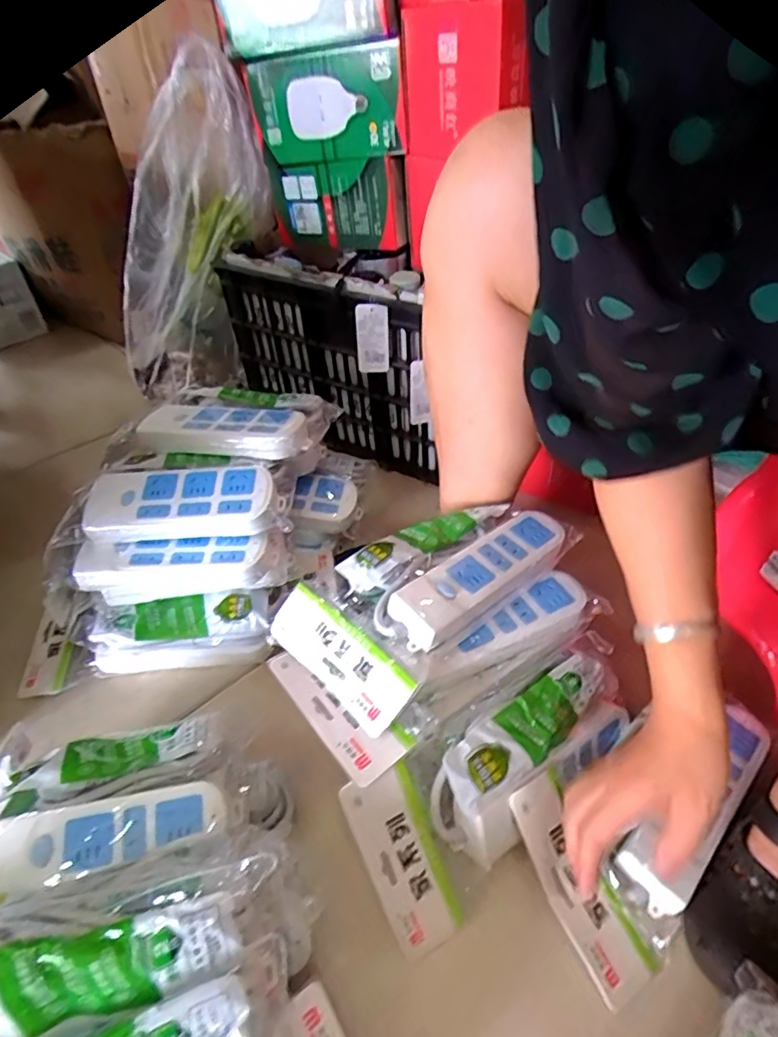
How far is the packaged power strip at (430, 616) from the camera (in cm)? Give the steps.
Opposite edges: (310, 674), (569, 531)
Actual size: about 27.8 cm
Size in pixels = sqrt((569 - 310)^2 + (674 - 531)^2) = 296 px
Focal length: about 550 px
Distance = focal length * actual size / size in pixels = 550 * 27.8 / 296 = 51.7 cm
